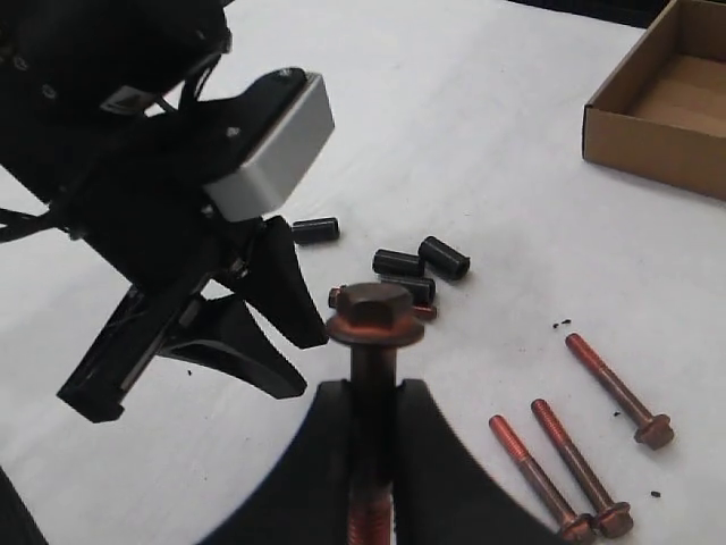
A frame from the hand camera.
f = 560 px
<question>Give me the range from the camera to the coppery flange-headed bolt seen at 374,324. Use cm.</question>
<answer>10.2 centimetres.</answer>
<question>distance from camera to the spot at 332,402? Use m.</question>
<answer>0.102 metres.</answer>
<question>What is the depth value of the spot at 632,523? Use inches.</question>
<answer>10.2 inches.</answer>
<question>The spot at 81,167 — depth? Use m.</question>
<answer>0.202 metres.</answer>
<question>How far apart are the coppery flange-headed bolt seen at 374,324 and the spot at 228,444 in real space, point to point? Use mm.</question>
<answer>272 millimetres.</answer>
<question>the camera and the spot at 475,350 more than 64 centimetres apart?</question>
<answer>No.</answer>
